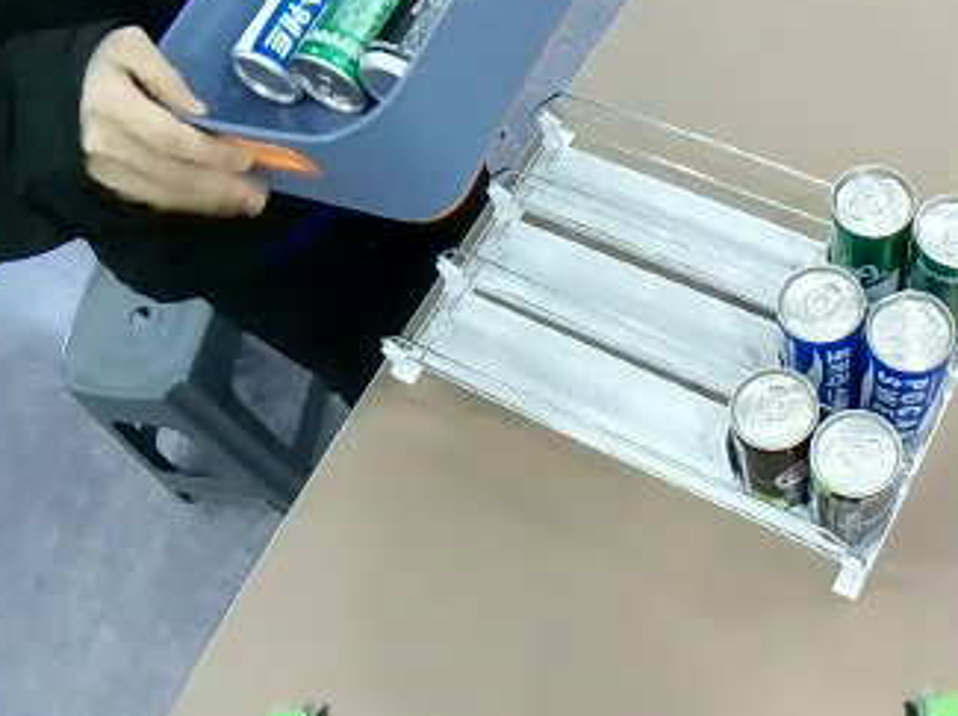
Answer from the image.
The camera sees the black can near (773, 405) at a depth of 24 inches.
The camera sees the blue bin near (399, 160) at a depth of 22 inches.
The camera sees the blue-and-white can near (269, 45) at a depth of 23 inches.
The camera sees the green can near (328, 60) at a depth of 22 inches.
